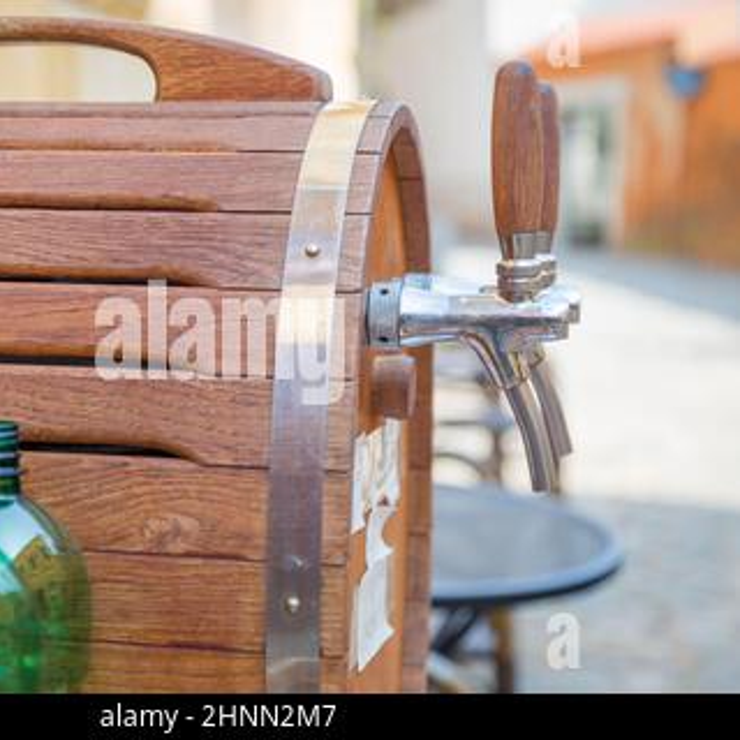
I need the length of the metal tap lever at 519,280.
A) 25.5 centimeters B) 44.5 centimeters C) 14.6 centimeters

A)

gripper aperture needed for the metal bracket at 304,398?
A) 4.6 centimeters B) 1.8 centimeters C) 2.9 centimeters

C)

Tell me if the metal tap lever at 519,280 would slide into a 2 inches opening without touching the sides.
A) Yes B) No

B)

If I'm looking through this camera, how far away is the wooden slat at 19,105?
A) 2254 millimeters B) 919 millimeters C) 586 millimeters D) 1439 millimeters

D)

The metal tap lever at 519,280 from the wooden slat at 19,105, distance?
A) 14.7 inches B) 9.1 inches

A)

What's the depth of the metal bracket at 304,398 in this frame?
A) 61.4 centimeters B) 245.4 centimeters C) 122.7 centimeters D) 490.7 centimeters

C)

